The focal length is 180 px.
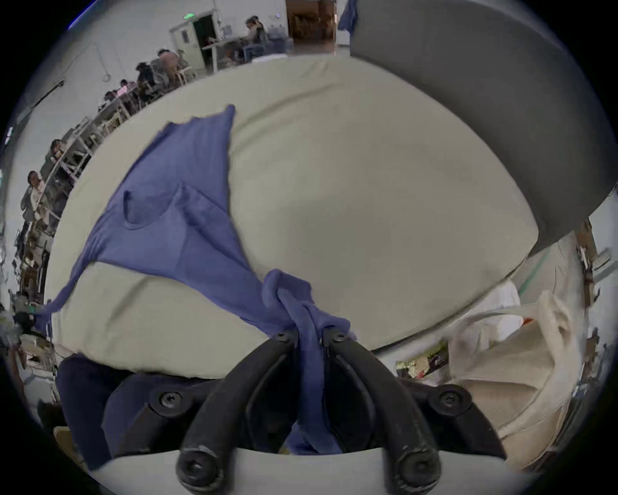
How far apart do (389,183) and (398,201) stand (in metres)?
0.033

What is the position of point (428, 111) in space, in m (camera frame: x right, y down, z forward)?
(0.354, -0.402, 0.366)

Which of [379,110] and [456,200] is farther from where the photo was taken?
[379,110]

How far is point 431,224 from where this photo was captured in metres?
0.253

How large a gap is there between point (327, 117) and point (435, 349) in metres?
0.528

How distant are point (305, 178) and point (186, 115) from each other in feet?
1.819

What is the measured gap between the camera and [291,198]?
25.3 centimetres

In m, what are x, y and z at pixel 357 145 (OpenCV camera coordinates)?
(0.086, -0.182, 0.288)

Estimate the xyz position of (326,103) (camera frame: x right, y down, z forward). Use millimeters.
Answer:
(44, -359, 362)

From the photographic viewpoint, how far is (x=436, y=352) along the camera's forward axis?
0.876ft

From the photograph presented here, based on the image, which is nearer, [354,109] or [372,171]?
[372,171]

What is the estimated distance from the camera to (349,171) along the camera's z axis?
26.4cm

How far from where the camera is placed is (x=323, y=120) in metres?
0.327

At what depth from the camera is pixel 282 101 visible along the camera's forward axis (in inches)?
14.71

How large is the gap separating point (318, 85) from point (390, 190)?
45.5 cm

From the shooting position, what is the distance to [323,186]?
0.256 metres

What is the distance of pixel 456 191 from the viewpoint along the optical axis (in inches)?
10.37

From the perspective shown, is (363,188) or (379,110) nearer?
(363,188)

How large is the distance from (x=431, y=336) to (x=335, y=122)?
46.8 centimetres

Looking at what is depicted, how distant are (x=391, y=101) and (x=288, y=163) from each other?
0.399 meters

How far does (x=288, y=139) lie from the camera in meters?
0.301
